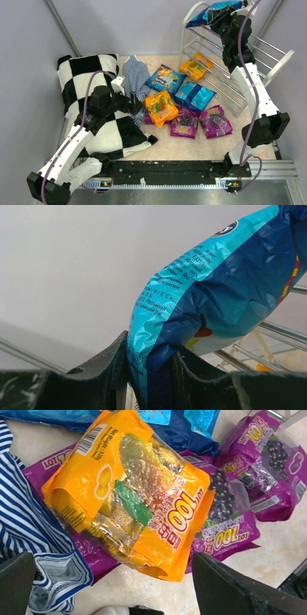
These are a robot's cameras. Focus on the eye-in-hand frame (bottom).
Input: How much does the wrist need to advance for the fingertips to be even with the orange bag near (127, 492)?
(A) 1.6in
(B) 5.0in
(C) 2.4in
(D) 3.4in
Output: (B)
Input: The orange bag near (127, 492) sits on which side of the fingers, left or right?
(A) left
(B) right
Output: (B)
